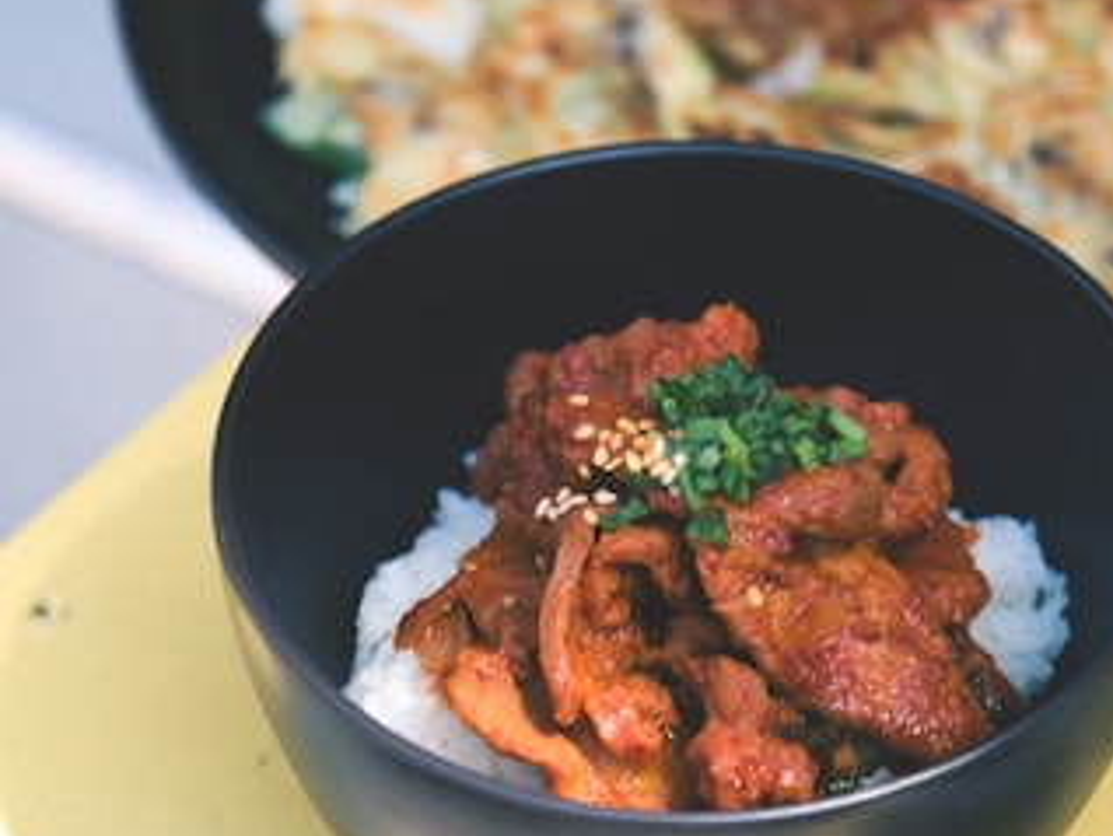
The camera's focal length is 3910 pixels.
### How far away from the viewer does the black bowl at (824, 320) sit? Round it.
approx. 65 cm

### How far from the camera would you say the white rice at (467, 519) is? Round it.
approx. 63 cm

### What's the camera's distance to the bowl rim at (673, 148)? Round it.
approx. 63 cm

